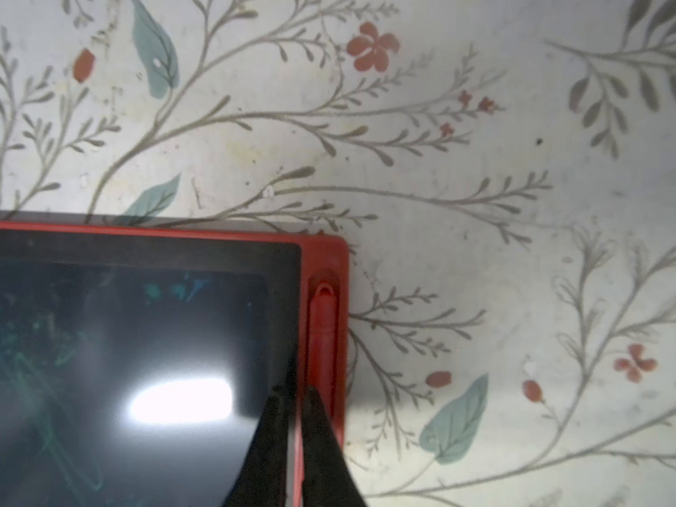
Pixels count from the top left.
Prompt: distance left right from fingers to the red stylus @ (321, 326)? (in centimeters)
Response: right 0.7 centimetres

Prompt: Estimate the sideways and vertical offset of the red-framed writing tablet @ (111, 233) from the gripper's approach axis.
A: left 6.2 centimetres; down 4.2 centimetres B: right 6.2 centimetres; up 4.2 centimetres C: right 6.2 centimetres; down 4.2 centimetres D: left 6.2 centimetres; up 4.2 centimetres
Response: D: left 6.2 centimetres; up 4.2 centimetres

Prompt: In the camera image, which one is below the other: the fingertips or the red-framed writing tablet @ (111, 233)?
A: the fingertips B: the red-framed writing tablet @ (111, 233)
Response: A: the fingertips

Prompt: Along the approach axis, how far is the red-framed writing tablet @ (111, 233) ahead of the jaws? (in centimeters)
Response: 2.6 centimetres

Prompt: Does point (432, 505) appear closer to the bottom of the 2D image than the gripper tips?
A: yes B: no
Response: A: yes

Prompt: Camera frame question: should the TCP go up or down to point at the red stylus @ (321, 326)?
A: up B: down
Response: A: up

